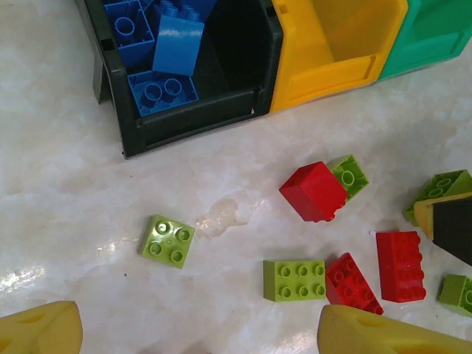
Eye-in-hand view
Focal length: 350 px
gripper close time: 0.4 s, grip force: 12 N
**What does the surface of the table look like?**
It is pale and mottled, with shiny patches where light reflects.

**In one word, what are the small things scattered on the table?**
Bricks

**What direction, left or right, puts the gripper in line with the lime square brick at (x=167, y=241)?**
Left

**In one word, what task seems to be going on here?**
Sorting

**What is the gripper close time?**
The gripper close time is 0.4 s.

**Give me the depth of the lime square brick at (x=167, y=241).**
25.1cm

